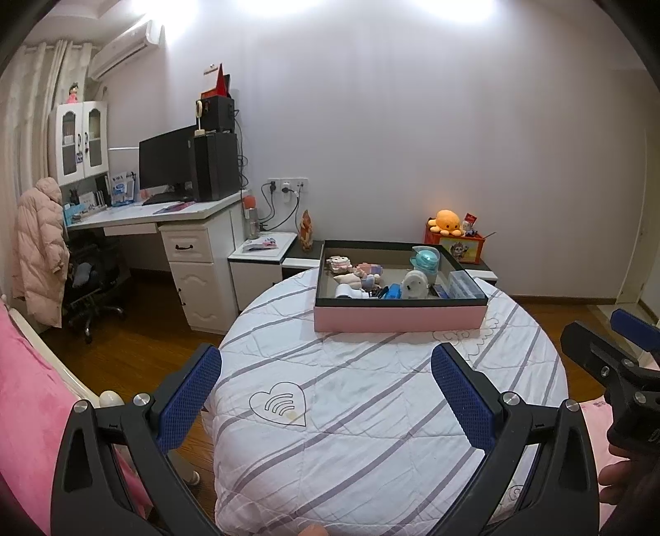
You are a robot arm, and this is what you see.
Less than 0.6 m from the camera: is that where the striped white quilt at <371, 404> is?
yep

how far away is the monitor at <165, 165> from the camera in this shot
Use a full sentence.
From the lens, the monitor at <165, 165> is about 129.2 cm away.

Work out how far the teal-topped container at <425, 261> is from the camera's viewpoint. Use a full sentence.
The teal-topped container at <425, 261> has a depth from the camera of 44.9 cm.

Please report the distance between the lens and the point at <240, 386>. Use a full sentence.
The point at <240, 386> has a depth from the camera of 27.6 cm.

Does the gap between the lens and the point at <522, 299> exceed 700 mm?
yep

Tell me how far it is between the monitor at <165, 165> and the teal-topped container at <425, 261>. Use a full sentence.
The segment joining the monitor at <165, 165> and the teal-topped container at <425, 261> has a length of 160.7 cm.

